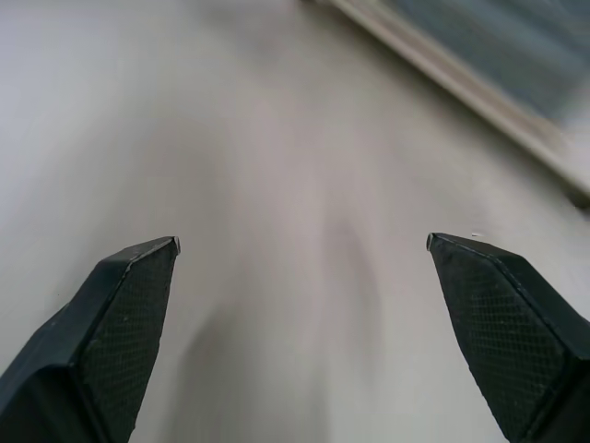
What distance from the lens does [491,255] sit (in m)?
0.070

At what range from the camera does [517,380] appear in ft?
0.213

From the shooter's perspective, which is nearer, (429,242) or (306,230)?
(429,242)

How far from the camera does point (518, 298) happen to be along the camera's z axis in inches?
2.52

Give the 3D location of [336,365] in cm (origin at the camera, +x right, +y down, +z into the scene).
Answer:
(1.5, 4.7, 11.8)

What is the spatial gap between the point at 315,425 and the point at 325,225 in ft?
0.249

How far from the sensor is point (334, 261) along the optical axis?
0.475ft

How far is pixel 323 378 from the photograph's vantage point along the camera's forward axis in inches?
4.50

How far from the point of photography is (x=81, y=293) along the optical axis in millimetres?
65

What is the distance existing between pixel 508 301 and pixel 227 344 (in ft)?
0.245

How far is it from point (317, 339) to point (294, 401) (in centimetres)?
2.2

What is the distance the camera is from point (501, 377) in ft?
0.226

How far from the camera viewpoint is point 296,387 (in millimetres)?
110

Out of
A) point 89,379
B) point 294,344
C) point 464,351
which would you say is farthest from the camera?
point 294,344

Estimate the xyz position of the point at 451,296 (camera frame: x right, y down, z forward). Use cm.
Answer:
(4.0, 1.9, 9.0)

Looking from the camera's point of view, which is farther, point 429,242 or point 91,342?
point 429,242

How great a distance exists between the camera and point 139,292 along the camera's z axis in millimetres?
75

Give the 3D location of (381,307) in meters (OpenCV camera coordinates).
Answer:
(0.034, 0.032, 0.134)

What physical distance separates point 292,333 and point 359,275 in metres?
0.038

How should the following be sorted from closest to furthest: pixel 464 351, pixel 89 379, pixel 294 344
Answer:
pixel 89 379, pixel 464 351, pixel 294 344

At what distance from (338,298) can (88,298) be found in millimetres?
90

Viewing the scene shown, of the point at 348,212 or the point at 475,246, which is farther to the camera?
the point at 348,212

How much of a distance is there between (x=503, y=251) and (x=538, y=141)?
0.526 feet
